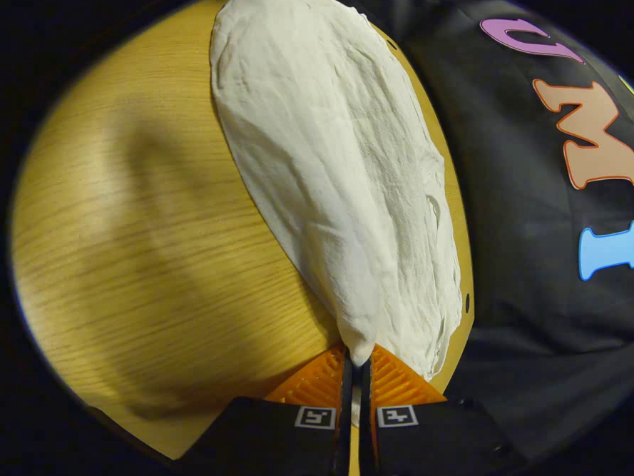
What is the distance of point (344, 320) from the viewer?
11.5 cm

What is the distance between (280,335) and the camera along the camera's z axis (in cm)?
9.9

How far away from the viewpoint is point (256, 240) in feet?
0.325

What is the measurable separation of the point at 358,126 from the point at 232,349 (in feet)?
0.629

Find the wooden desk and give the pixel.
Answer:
(146,255)

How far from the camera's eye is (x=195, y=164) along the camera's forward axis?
0.079m

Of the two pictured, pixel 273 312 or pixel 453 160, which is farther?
pixel 453 160

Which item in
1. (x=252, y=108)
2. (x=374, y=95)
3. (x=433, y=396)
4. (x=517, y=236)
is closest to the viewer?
(x=433, y=396)

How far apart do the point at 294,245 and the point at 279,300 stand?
0.031 metres

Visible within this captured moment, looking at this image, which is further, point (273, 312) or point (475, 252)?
point (475, 252)

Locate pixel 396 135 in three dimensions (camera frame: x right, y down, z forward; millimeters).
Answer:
(62, -98, 164)

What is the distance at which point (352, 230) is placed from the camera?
0.119 meters

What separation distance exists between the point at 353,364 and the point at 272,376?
4.3 centimetres

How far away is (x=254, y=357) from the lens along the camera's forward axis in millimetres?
87

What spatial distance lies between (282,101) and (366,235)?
107 mm

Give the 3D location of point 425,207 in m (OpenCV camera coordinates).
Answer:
(0.096, -0.032, 0.187)

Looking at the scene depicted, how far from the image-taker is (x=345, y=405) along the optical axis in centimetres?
6.6

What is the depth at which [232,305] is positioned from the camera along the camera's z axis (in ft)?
0.282
